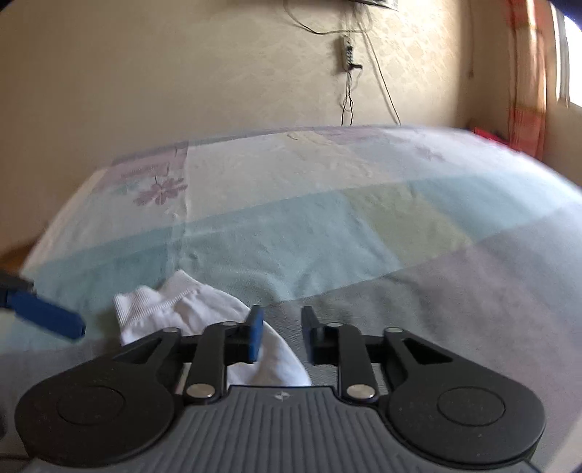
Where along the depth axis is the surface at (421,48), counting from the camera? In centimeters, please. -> About 118.6 cm
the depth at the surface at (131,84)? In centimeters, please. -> About 94.3 cm
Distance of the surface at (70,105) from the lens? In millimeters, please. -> About 867 mm
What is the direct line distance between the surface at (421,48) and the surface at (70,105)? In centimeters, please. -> About 201.6 cm
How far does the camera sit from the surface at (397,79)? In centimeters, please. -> About 128.4 cm
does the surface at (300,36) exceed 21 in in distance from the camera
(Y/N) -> Y
